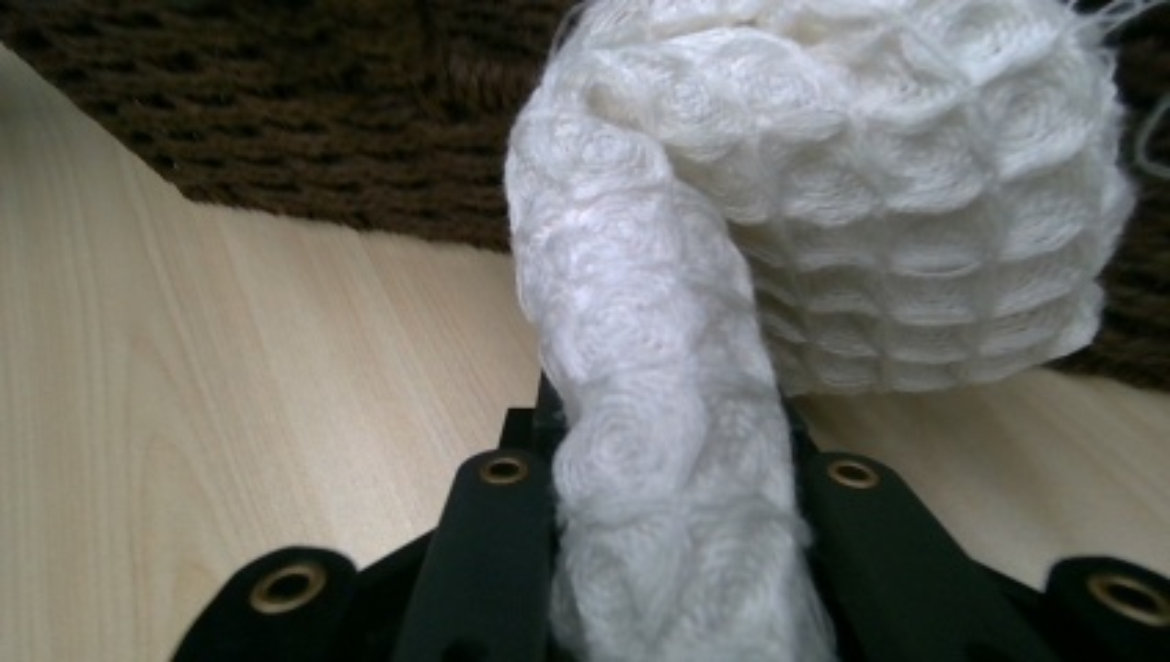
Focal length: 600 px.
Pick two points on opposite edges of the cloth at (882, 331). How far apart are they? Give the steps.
Actual span ≈ 7.6 cm
Endpoints: (539, 331), (1094, 331)
Apparent span = 1094 − 539 = 555 px
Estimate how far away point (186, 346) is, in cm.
19.0
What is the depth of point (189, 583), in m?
0.15
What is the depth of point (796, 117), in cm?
7.0
